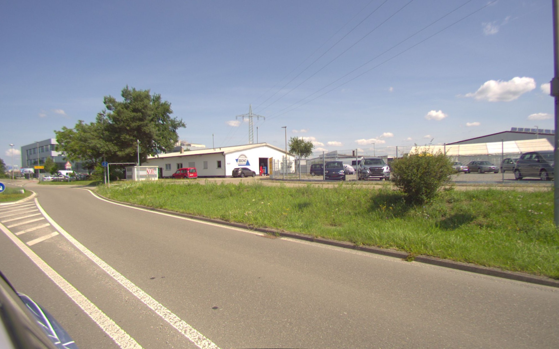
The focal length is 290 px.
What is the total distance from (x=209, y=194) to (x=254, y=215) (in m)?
4.78

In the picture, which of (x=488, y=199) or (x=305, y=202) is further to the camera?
(x=305, y=202)

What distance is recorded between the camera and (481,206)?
6.68 metres

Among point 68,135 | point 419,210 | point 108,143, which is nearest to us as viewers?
point 419,210

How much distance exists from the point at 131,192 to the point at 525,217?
17009mm

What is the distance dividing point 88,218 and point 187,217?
143 inches

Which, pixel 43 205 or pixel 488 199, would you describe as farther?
pixel 43 205

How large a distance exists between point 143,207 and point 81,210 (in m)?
2.68

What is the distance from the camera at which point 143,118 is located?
114 ft

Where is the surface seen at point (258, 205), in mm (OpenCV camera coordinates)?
(-551, 1015, 9420)

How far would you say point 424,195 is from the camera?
281 inches

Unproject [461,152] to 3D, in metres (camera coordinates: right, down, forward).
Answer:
(23.68, -2.59, 36.95)

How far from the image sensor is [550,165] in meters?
14.2

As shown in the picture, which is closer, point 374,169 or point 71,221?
point 71,221

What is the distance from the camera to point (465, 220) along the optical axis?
630cm

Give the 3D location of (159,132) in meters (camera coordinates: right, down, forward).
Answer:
(-17.09, -5.90, 42.96)

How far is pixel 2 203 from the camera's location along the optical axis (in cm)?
1636

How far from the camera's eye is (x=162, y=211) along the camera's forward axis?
11.3 metres

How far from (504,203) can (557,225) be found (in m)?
1.12

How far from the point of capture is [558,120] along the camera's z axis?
521 centimetres

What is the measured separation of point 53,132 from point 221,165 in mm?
31195

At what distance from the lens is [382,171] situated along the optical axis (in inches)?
727

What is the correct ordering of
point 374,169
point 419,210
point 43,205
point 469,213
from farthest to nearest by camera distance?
point 374,169, point 43,205, point 419,210, point 469,213
